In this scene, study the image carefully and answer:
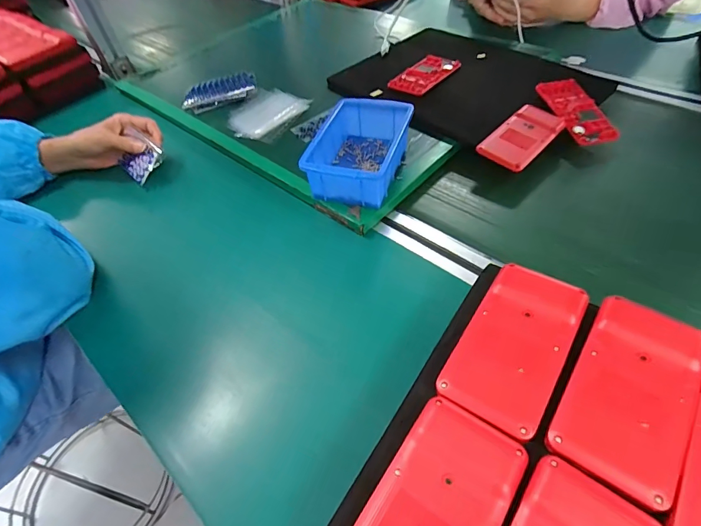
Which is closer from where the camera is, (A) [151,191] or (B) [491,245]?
(B) [491,245]

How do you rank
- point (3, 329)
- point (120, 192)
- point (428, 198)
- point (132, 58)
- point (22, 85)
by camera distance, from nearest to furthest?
point (3, 329) → point (428, 198) → point (120, 192) → point (22, 85) → point (132, 58)

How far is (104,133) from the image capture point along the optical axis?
524 mm

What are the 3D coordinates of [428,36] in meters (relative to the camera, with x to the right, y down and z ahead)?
(0.139, -0.405, 0.705)

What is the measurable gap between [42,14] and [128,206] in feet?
3.897

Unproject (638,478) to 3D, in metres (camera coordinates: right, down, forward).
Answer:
(0.152, 0.114, 0.208)

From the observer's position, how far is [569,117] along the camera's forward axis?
517 millimetres

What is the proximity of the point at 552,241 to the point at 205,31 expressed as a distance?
144.1 cm

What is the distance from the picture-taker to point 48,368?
1.790ft

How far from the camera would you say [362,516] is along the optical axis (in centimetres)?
21.3

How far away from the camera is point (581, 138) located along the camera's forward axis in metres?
0.498

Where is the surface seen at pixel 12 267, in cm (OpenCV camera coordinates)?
(-29.9, 0.4, 34.8)

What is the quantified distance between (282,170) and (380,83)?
0.233m

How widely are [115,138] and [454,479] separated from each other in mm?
554

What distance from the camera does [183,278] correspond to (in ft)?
2.152

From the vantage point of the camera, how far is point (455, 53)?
65.2 centimetres

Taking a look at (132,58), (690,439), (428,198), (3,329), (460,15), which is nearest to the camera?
(690,439)

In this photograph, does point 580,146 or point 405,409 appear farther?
point 580,146

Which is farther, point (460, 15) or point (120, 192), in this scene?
point (460, 15)

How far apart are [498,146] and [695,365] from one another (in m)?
0.319

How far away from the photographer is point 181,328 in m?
0.703

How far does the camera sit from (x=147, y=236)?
1.959 ft

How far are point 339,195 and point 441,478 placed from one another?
0.308 metres
